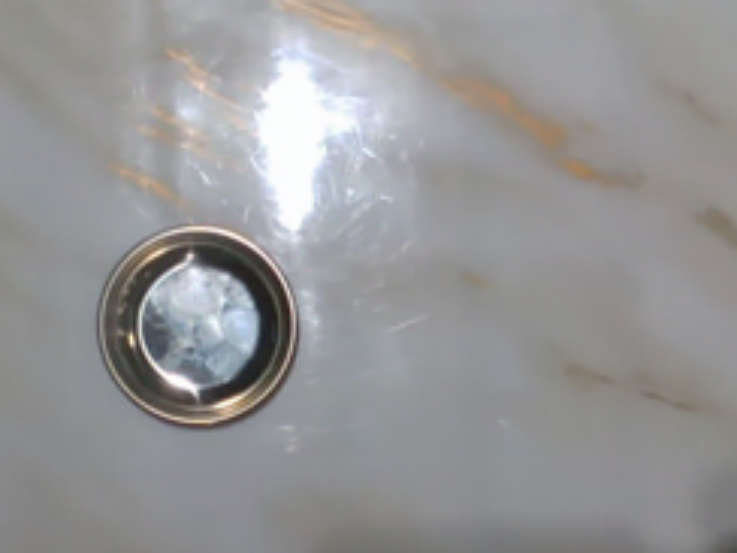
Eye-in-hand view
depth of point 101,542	42.0cm
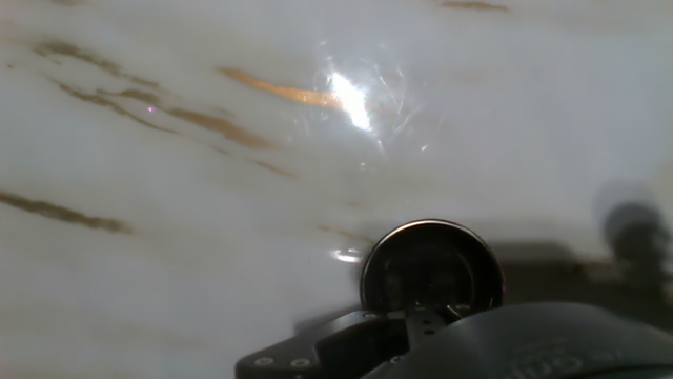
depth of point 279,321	21.8cm
